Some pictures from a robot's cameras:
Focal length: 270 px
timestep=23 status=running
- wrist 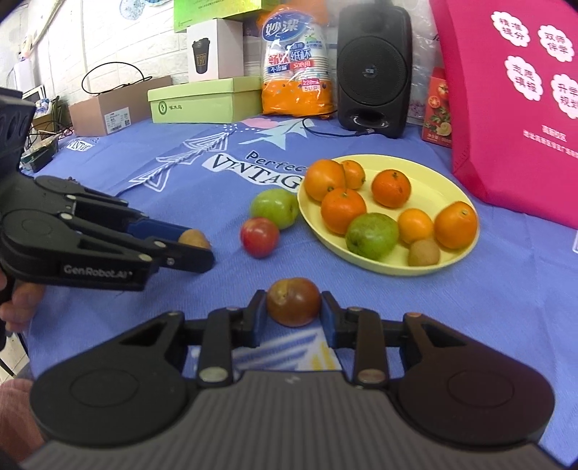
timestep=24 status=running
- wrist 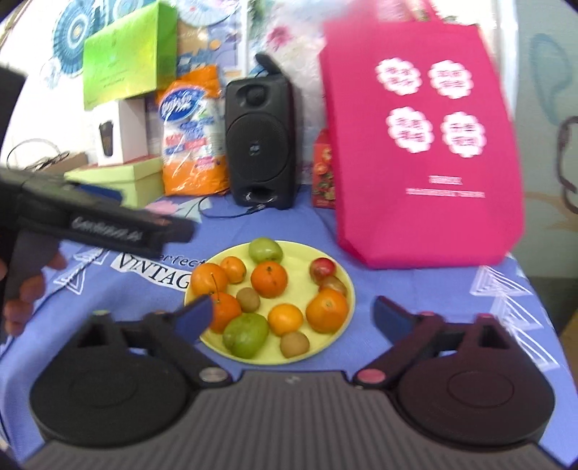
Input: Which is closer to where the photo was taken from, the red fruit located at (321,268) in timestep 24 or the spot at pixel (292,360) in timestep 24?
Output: spot at pixel (292,360) in timestep 24
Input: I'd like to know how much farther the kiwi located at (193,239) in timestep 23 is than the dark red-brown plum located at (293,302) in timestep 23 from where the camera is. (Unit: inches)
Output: 2.5
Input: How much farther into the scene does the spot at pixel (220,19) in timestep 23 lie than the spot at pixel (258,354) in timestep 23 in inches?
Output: 11.8
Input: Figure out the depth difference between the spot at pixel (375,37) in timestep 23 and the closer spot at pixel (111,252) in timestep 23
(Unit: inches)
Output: 8.9
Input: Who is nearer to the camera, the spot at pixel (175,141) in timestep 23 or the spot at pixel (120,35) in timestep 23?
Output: spot at pixel (175,141) in timestep 23
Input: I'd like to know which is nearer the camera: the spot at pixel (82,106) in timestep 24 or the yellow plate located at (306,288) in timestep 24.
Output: yellow plate located at (306,288) in timestep 24
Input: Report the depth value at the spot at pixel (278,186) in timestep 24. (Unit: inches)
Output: 18.7
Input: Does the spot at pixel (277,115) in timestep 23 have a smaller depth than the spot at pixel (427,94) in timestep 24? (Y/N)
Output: N
